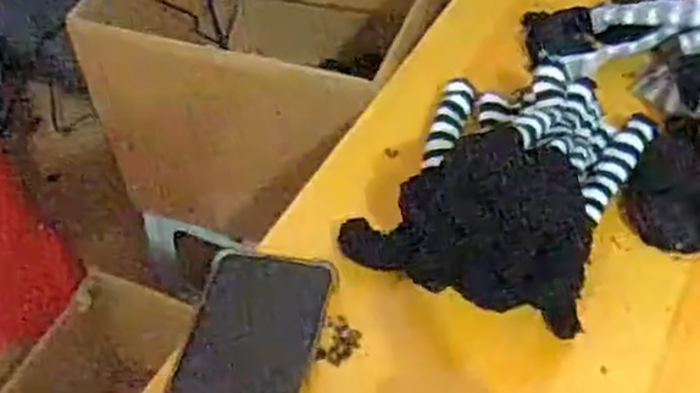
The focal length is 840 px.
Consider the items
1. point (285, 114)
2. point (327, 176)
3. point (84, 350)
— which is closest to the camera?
point (327, 176)

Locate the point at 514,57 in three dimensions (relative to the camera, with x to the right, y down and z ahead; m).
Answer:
(0.128, -0.108, 0.650)

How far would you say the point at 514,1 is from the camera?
2.291ft

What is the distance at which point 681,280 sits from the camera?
1.656 ft

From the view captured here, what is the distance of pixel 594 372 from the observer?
46.6 cm

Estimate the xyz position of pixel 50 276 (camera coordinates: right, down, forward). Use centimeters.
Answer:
(-32.3, 8.6, 90.8)

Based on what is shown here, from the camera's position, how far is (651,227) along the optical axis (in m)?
0.535

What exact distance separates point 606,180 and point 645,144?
1.67 inches

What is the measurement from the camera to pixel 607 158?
55.2 centimetres

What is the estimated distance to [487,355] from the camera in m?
0.481

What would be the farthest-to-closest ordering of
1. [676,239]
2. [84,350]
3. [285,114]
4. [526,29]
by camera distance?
[84,350]
[285,114]
[526,29]
[676,239]

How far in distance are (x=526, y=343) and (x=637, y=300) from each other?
0.243 feet

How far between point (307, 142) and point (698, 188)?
1.353 feet

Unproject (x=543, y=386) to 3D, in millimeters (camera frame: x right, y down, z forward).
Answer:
(107, 105, 464)

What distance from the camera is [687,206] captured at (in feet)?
1.752

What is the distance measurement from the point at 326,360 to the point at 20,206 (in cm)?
52.2

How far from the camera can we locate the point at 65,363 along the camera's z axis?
91.7 cm

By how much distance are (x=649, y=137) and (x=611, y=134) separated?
0.081 ft

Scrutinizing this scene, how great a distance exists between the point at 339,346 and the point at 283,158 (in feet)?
1.278

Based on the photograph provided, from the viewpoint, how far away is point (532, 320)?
491 millimetres

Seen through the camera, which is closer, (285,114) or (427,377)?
(427,377)

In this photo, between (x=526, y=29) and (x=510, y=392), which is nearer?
(x=510, y=392)

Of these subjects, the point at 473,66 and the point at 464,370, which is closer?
the point at 464,370
